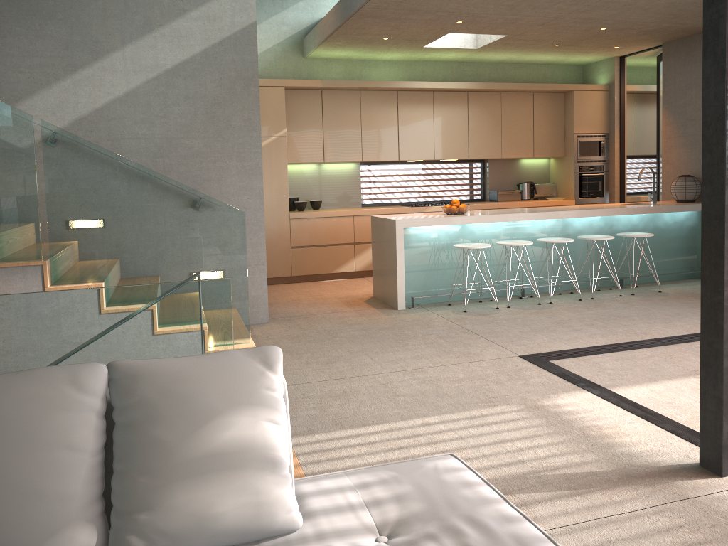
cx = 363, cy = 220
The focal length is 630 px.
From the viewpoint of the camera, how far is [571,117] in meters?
9.12

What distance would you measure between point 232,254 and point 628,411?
106 inches

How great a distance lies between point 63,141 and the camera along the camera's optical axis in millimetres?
4062

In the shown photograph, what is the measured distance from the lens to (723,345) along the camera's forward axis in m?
2.66

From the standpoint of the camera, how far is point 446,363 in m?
4.44

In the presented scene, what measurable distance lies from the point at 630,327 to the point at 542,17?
334 centimetres

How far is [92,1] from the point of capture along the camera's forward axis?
527 centimetres

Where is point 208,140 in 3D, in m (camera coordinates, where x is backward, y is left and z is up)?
(-5.61, 1.39, 0.71)

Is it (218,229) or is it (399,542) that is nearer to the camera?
(399,542)

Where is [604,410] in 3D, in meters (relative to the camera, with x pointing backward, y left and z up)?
(-3.49, -1.34, -1.06)

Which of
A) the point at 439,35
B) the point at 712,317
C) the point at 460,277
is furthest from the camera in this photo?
the point at 439,35

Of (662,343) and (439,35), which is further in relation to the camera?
(439,35)

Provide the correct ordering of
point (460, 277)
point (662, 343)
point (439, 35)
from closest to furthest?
point (662, 343) → point (460, 277) → point (439, 35)

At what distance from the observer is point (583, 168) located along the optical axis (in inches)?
361

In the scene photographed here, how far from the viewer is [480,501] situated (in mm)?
1809

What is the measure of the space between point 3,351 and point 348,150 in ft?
21.2

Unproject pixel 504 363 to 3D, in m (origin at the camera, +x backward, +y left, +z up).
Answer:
(-4.40, -0.98, -1.00)

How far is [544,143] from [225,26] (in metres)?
5.34

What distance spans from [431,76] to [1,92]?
18.6ft

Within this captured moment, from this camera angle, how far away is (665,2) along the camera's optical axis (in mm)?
6170

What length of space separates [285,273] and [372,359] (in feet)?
11.6

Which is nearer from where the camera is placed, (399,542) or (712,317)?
(399,542)

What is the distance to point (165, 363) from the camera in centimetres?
169
